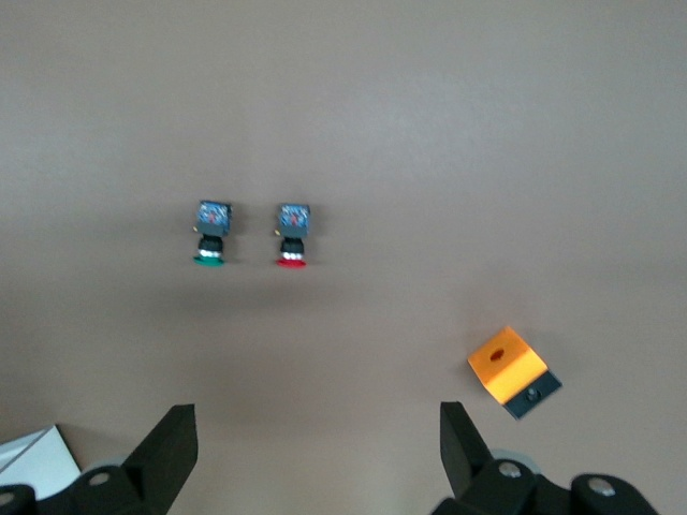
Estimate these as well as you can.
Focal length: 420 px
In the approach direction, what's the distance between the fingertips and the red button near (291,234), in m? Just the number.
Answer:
0.345
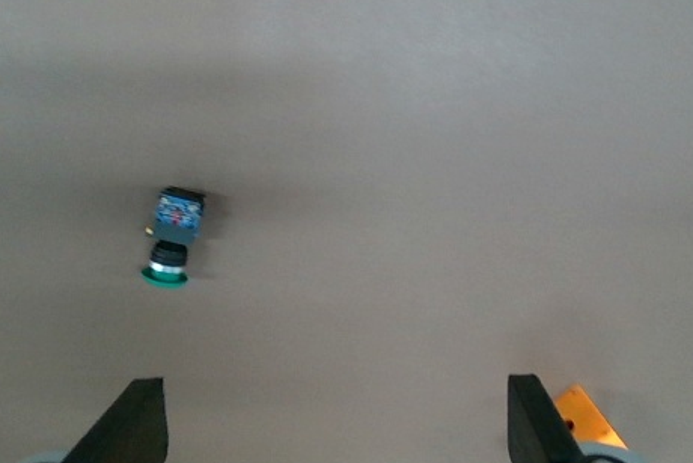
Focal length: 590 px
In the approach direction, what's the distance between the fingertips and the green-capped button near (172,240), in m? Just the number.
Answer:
0.311
